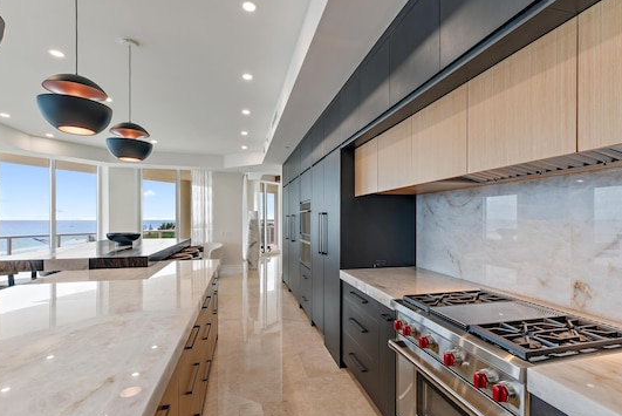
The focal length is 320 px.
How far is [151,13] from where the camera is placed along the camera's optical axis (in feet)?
8.57

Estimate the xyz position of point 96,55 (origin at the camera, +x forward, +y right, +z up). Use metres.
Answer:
(3.28, -2.09, 1.48)

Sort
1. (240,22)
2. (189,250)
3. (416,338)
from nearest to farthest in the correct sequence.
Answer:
(416,338) → (240,22) → (189,250)

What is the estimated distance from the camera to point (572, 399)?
0.84m

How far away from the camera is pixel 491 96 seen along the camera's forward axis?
1458 mm

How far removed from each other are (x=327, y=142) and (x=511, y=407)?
284 cm

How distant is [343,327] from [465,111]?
2065mm

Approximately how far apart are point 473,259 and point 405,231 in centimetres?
80

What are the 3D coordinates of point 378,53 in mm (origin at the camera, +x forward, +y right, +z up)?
(2242, 470, 1056)

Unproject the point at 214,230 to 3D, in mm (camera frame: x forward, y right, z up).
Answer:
(8830, -2587, -617)

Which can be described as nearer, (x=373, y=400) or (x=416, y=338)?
(x=416, y=338)

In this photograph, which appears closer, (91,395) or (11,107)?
(91,395)

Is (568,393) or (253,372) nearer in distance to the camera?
(568,393)

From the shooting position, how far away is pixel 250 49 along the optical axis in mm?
3155

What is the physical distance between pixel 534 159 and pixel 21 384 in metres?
1.78

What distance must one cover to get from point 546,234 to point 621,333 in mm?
619

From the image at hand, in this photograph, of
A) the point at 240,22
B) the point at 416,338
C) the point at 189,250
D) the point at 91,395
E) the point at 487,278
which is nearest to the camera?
the point at 91,395

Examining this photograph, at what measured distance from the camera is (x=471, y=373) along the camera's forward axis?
1.24 metres

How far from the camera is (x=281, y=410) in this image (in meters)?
2.29

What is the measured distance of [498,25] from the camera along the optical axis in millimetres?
1224

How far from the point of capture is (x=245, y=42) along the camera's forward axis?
3.03m

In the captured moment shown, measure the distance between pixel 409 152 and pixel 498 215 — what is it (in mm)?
683

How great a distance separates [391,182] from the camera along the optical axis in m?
2.36
